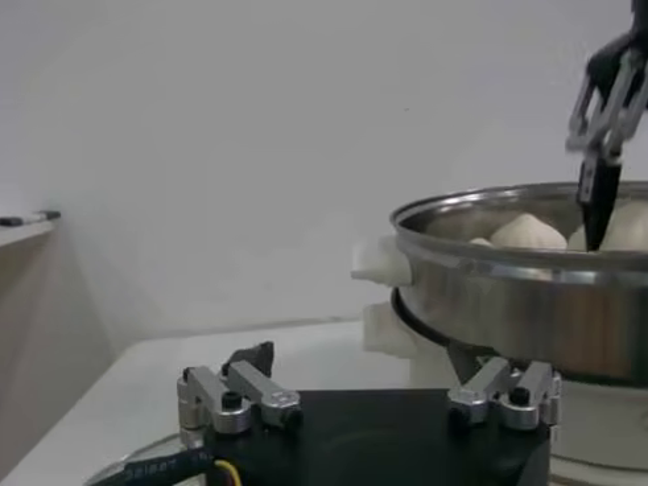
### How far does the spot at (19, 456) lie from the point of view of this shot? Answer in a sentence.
The spot at (19, 456) has a depth from the camera of 773 mm.

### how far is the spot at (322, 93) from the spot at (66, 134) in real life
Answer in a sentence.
The 3D distance between the spot at (66, 134) and the spot at (322, 93) comes to 378 mm.

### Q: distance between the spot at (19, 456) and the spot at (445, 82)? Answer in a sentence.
A string stretched from the spot at (19, 456) to the spot at (445, 82) would measure 945 mm.

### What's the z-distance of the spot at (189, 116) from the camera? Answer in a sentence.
The range from the camera to the spot at (189, 116) is 633 mm.

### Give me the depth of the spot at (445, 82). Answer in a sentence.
The spot at (445, 82) sits 612 mm from the camera.

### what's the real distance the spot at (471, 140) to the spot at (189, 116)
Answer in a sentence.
The spot at (189, 116) lies at a distance from the spot at (471, 140) of about 413 mm.

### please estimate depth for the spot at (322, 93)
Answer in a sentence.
The estimated depth of the spot at (322, 93) from the camera is 620 mm.

